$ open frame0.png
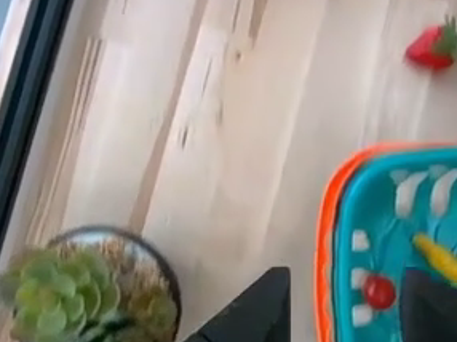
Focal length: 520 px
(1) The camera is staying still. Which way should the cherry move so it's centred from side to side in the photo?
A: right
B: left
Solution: B
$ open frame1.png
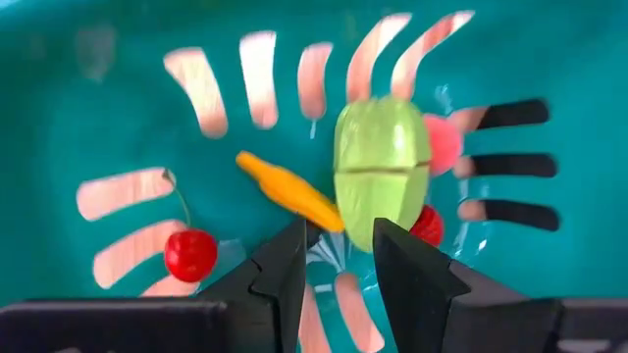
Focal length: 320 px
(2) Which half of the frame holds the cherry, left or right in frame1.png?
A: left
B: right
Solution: A
